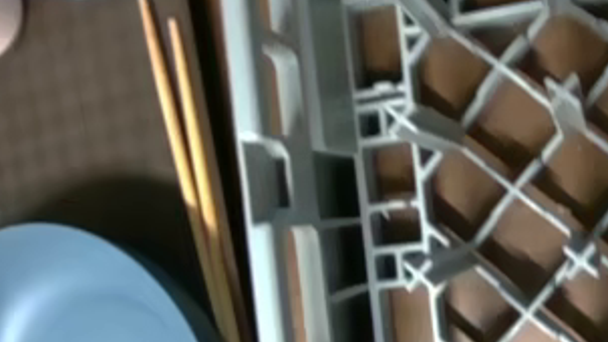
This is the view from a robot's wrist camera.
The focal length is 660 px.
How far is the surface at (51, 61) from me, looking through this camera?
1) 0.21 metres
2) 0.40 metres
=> 2
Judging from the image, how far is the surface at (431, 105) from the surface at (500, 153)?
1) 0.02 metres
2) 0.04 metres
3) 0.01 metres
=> 2
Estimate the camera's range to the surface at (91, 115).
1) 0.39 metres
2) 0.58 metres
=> 1
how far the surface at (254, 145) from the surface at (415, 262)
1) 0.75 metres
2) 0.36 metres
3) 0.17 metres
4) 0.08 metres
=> 4
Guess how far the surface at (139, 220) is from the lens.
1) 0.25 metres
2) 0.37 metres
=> 2
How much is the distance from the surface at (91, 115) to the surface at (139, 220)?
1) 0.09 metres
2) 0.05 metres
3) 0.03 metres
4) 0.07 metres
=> 4
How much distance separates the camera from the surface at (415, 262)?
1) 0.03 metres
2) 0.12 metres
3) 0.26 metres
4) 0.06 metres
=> 3
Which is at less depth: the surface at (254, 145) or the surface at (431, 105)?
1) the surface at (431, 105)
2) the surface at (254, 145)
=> 2
